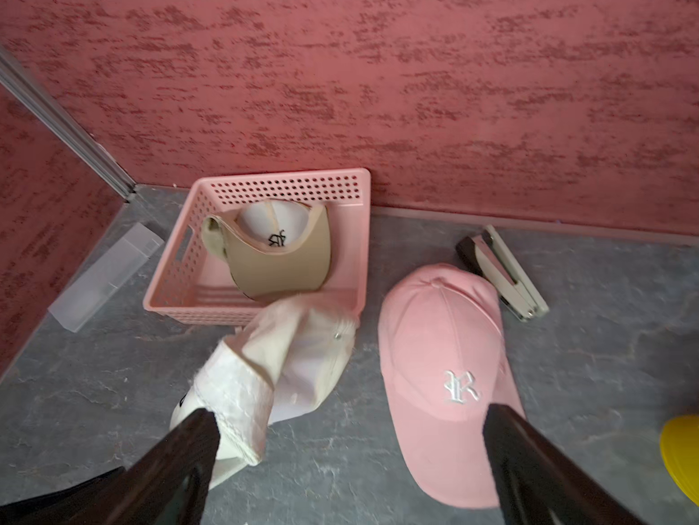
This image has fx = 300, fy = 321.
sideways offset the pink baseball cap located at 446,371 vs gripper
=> For the pink baseball cap located at 446,371: 0.113 metres right.
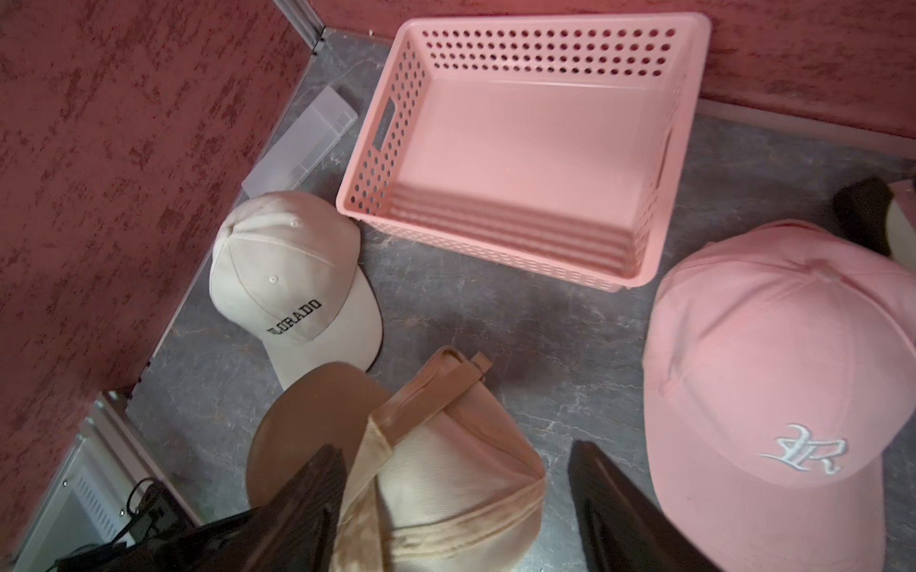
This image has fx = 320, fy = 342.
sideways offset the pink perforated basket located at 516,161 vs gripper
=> For the pink perforated basket located at 516,161: 0.079 metres right.
